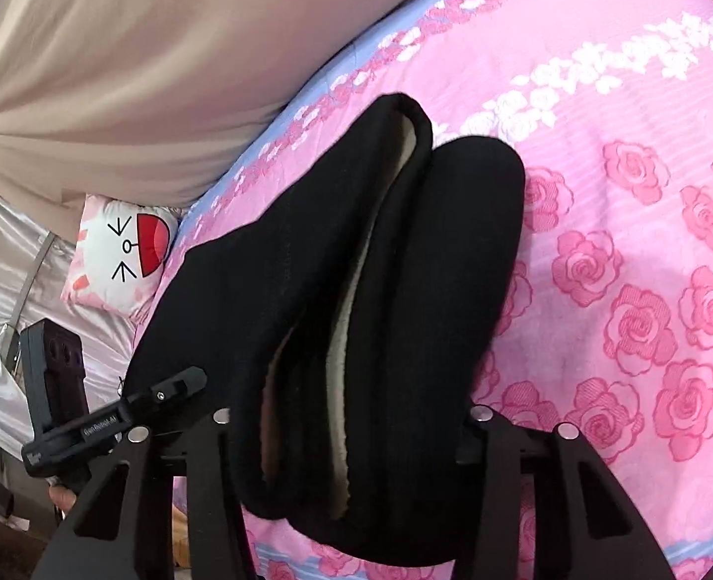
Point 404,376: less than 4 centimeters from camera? no
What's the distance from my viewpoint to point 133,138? ~45.0 centimeters
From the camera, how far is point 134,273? ~69.8 centimeters
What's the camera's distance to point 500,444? ~6.8 centimeters
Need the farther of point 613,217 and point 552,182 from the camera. point 552,182
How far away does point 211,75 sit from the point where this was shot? ~35.5 centimeters
